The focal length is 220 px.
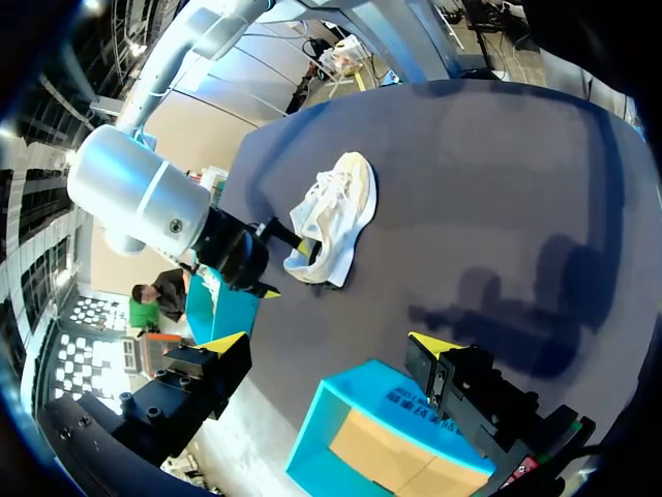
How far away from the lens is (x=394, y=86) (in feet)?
1.430

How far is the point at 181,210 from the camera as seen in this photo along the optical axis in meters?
0.193

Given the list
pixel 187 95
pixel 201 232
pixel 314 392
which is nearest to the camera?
pixel 201 232

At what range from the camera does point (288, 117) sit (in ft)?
2.472

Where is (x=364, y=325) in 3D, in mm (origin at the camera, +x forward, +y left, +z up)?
(399, -68, -137)

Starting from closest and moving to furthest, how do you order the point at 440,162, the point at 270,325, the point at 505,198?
the point at 505,198, the point at 440,162, the point at 270,325

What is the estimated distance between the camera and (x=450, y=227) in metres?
0.323

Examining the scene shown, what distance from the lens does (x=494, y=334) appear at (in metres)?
0.243

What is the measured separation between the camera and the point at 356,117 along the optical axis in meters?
0.505

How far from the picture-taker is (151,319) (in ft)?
13.114

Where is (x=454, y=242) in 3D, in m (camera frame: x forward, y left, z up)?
(0.315, -0.205, 0.018)

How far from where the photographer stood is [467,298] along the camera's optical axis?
0.939 ft

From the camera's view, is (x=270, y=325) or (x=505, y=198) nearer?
(x=505, y=198)

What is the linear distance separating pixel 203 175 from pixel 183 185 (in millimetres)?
2009

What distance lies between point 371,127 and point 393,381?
0.539 meters

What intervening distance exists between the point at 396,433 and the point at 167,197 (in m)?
0.366

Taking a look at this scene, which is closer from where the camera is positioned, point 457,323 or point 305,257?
point 457,323

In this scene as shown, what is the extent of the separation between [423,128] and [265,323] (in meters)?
0.650

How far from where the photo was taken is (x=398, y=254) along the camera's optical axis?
0.380 meters

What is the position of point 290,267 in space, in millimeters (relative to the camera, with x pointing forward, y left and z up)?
(394, 71, -25)

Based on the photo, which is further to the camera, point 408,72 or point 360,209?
point 408,72

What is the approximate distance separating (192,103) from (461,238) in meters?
2.421

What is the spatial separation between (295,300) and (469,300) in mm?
395
